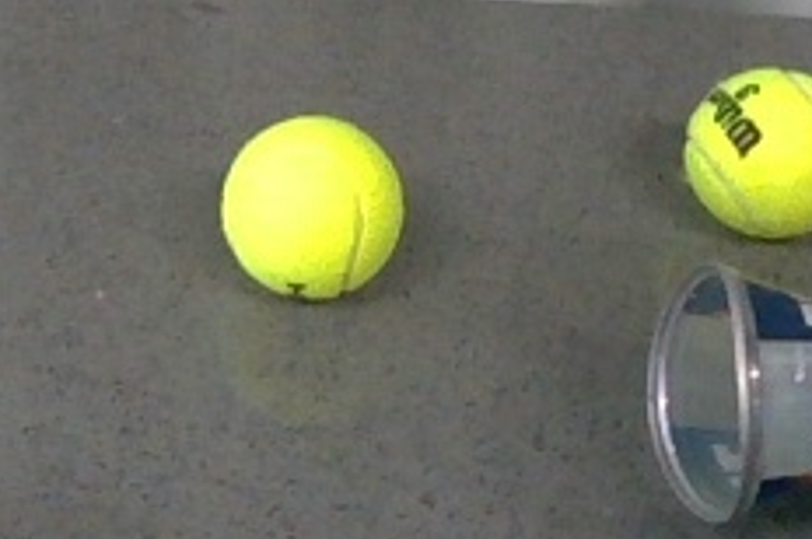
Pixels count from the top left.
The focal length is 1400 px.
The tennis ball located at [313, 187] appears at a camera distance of 0.497 m.
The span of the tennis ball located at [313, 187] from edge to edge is 0.066 m.
